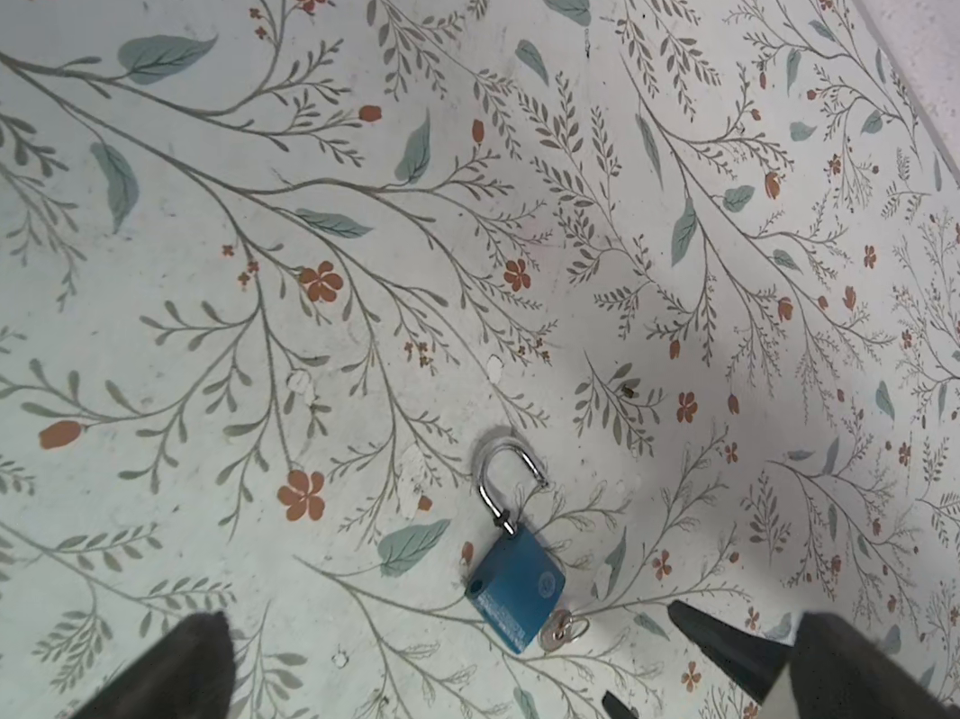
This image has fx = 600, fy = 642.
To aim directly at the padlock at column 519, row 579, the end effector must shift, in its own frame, down.
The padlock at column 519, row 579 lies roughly 17.5 centimeters from the fingertips.
